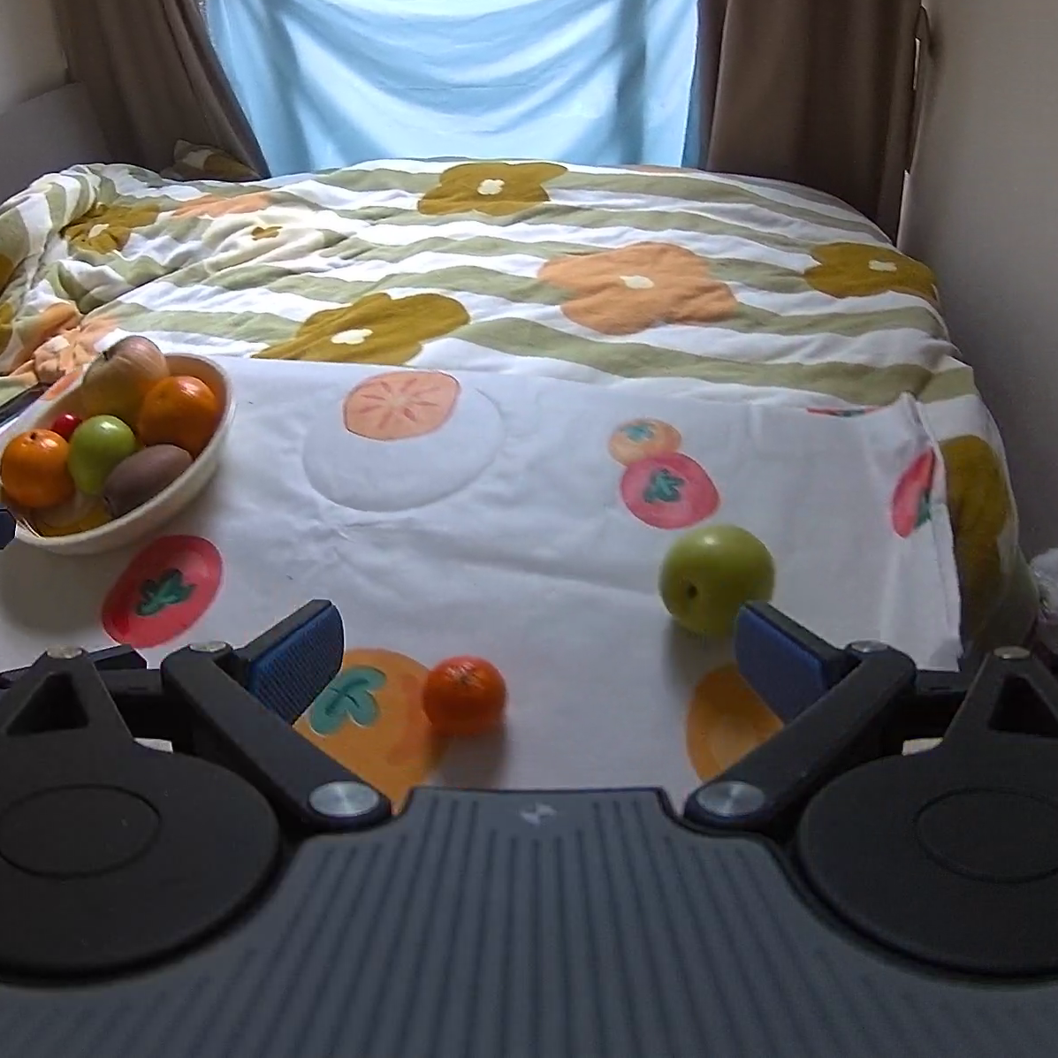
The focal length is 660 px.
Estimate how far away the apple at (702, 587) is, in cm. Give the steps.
Actual size: about 5.3 cm
Endpoints: (672, 615), (756, 538)
Apparent size = sqrt((756 - 672)^2 + (615 - 538)^2) = 114 px
Distance from the camera = focal length * actual size / apparent size = 660 * 5.3 / 114 = 30.7 cm
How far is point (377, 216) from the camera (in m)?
1.19
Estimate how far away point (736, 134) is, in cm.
132.4
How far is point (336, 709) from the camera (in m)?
0.28
